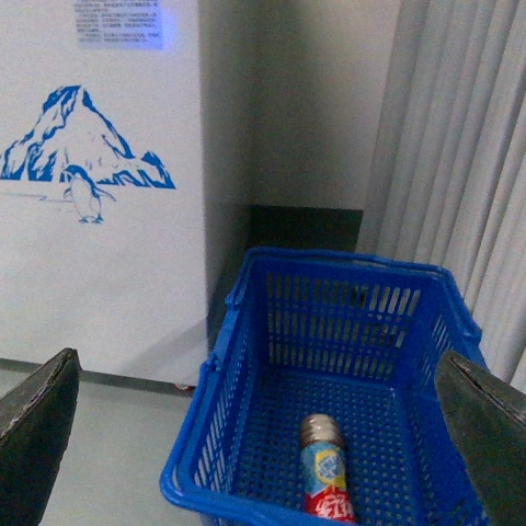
Prompt: The blue basket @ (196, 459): how do the jaws need to move on all three axes to get there?
(a) left 2.9cm, then down 29.8cm, then forward 19.3cm
(b) right 2.9cm, then down 29.8cm, then forward 19.3cm
(c) right 2.9cm, then up 29.8cm, then forward 19.3cm
(d) left 2.9cm, then up 29.8cm, then forward 19.3cm
Response: (a)

